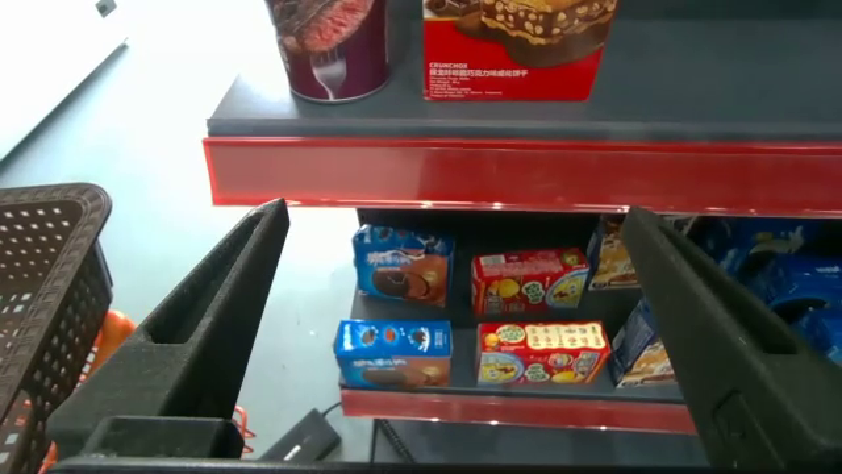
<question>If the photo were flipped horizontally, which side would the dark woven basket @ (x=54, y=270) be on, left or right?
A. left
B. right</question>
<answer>B. right</answer>
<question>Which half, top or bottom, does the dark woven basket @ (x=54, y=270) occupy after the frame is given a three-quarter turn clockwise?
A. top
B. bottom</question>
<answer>B. bottom</answer>
